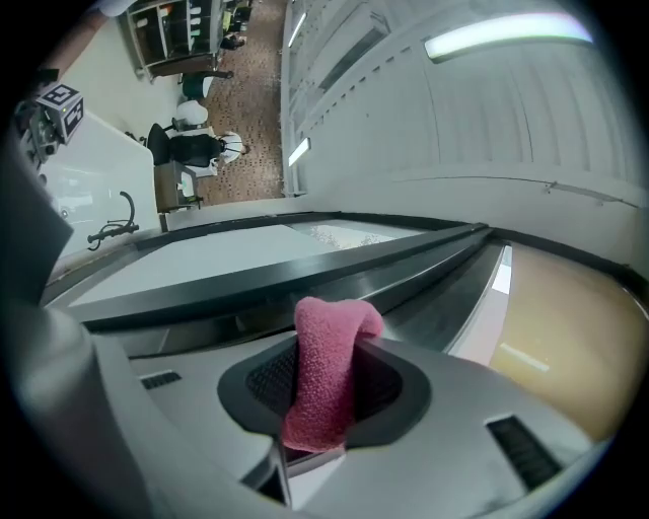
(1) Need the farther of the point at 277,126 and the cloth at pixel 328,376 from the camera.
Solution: The point at 277,126
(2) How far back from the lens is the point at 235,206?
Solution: 2.20 m
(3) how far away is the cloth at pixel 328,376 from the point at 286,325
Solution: 0.07 m
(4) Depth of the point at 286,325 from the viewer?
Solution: 0.13 m
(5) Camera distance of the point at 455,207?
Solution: 0.84 m
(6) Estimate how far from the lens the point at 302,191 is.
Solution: 3.35 m
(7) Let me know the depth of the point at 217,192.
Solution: 2.93 m
